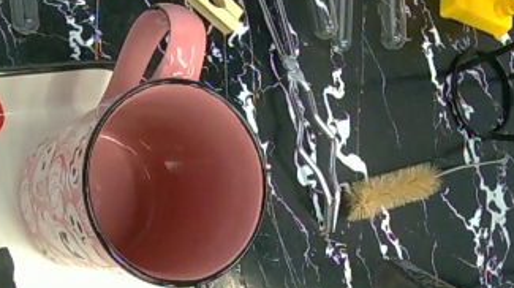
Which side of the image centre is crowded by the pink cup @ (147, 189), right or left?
left
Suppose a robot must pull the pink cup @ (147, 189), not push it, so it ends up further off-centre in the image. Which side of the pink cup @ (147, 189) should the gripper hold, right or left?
left
